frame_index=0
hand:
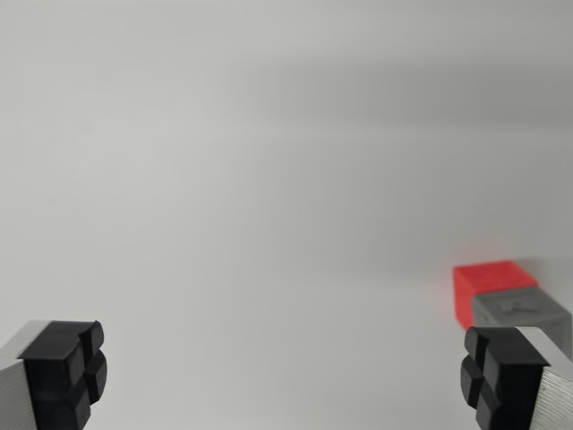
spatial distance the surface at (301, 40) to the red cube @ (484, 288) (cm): 26
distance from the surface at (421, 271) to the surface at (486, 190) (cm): 9
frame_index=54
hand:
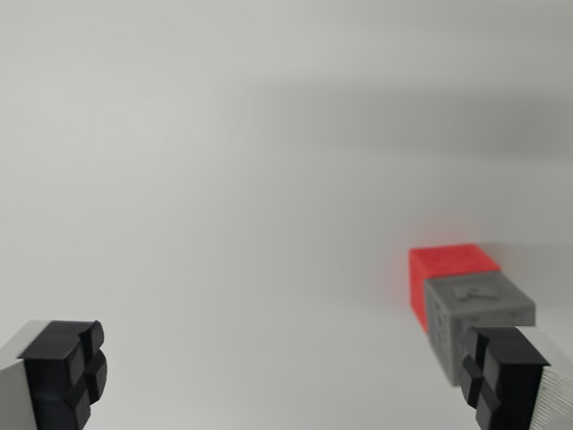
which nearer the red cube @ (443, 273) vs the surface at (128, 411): red cube @ (443, 273)
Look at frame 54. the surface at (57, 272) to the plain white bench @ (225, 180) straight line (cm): 17
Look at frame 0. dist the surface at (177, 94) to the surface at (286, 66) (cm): 10
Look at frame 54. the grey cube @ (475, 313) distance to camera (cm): 29
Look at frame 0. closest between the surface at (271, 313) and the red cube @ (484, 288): red cube @ (484, 288)
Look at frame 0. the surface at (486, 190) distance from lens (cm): 41
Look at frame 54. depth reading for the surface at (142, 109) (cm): 35
